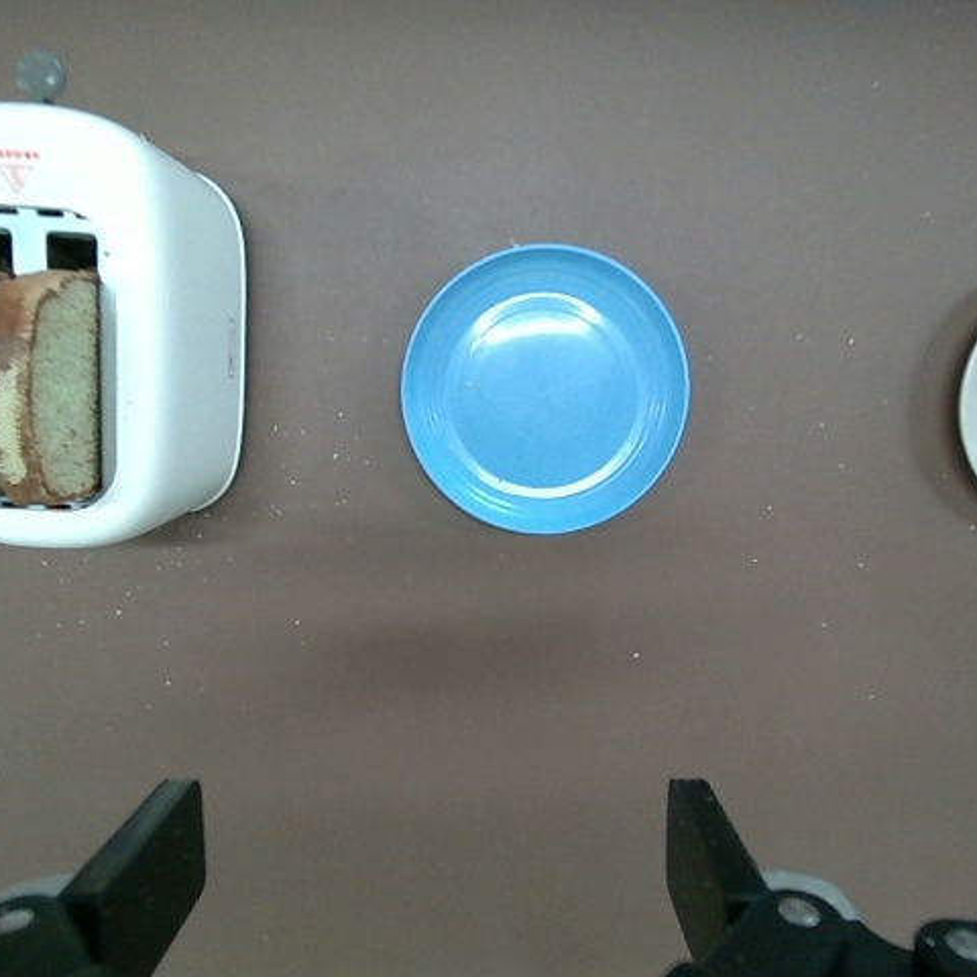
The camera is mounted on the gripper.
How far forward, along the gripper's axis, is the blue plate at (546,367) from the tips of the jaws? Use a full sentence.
Only counting the approach direction, the blue plate at (546,367) is forward of the fingertip plane by 40.5 cm.
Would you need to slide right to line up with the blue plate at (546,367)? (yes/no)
Yes
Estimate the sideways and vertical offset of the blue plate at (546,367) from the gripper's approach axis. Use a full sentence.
It's 5.1 cm to the right and 11.9 cm up in the gripper's frame.
